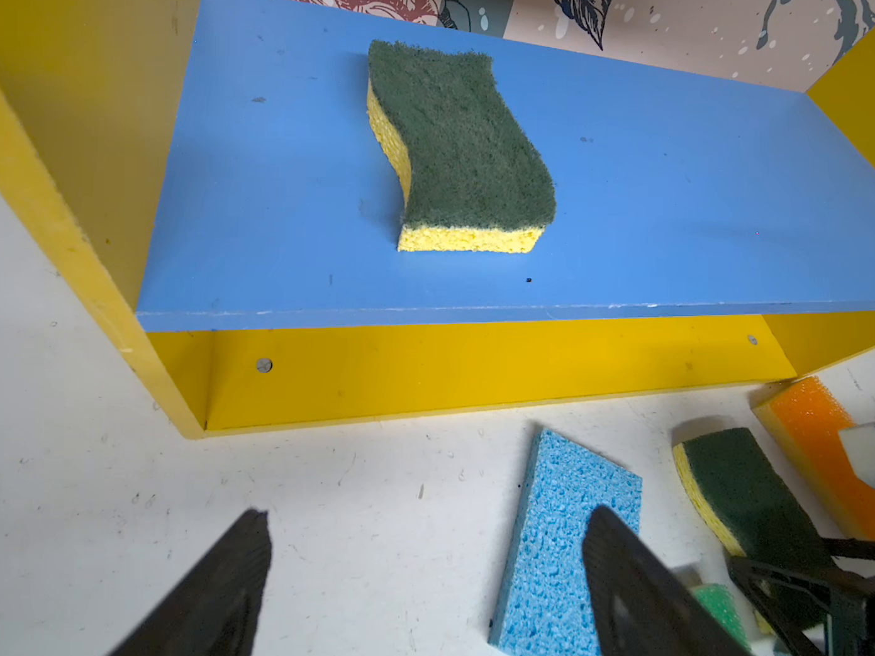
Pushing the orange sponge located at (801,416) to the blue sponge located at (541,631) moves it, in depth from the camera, closer
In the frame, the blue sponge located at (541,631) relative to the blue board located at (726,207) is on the left.
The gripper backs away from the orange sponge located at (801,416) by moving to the left.
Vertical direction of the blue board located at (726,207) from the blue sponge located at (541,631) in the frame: up
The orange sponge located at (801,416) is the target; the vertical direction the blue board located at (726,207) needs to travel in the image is down.
